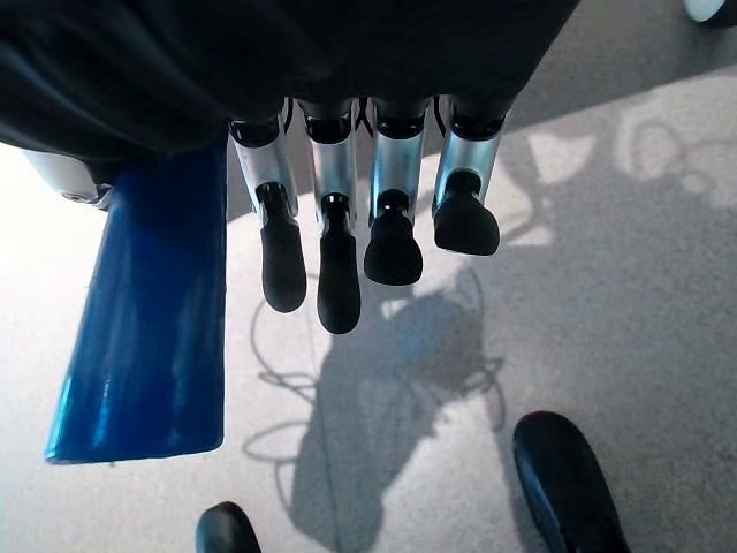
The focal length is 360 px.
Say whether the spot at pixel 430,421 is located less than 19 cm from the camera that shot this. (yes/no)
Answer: No.
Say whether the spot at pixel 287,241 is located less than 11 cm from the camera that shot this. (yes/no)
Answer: No.
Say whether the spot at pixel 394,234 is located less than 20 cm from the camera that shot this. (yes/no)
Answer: Yes.
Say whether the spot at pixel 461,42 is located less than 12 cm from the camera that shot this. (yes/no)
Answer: Yes.
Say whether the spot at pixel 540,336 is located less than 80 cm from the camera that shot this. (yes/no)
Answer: Yes.
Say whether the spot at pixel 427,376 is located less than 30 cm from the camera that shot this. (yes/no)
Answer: No.
